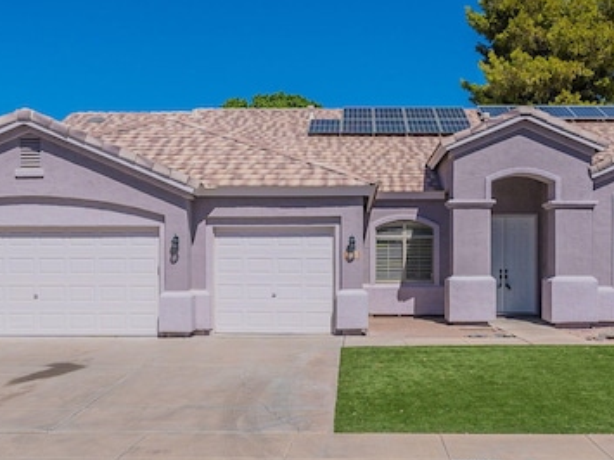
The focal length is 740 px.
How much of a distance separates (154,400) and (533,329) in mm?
9430

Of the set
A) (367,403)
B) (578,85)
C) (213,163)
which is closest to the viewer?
(367,403)

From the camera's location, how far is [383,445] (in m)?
7.37

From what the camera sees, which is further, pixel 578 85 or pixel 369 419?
pixel 578 85

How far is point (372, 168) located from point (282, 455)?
44.5 feet

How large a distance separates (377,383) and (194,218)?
646cm

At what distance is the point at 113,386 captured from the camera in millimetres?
10484

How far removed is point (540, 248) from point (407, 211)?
137 inches

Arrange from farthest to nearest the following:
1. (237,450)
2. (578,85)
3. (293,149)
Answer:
1. (578,85)
2. (293,149)
3. (237,450)

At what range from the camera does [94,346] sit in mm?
13984

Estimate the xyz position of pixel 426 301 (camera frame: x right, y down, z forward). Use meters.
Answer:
(3.07, 1.84, 18.73)

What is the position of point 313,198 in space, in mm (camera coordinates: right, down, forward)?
(153, -656, 15268)

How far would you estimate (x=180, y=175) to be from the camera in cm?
1500

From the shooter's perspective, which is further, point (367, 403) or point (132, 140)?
point (132, 140)

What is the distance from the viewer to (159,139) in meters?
18.6

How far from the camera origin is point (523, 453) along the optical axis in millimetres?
7040

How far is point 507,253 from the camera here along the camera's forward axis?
1865 cm

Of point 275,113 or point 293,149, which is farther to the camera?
point 275,113

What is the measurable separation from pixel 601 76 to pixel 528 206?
1667 centimetres

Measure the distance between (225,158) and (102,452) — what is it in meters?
10.2

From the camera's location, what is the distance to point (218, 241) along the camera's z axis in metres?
15.5

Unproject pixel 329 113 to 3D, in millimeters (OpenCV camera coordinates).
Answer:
(767, -3877, 24701)

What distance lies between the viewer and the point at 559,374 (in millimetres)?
10842
